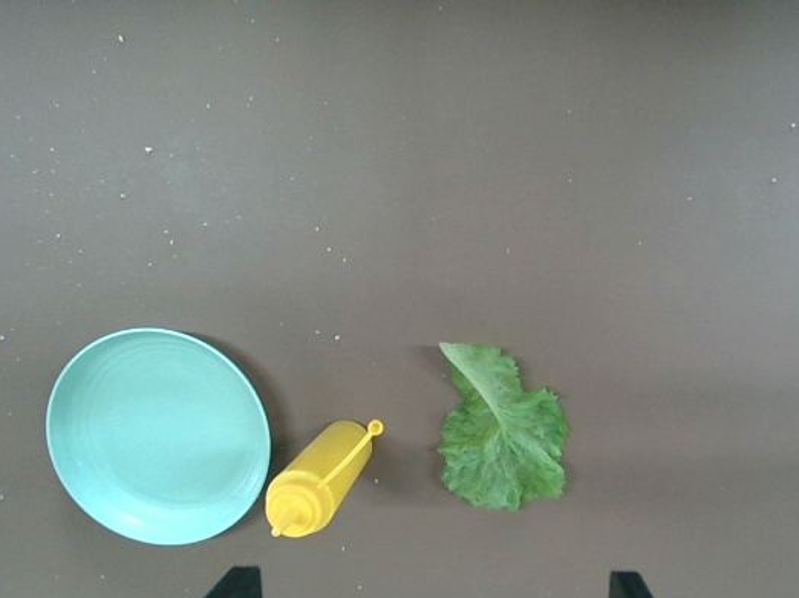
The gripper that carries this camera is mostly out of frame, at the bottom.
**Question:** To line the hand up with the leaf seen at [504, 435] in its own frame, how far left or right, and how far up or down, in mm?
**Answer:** 35 mm to the right / 39 mm down

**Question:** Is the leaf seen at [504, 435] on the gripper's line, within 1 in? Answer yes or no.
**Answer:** no

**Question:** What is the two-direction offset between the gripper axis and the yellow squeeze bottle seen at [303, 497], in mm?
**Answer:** 104 mm to the left / 52 mm down

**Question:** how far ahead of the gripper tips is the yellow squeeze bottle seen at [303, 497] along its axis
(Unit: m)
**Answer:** ~0.225 m

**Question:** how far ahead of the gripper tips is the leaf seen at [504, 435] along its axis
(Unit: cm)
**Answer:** ~35.6 cm

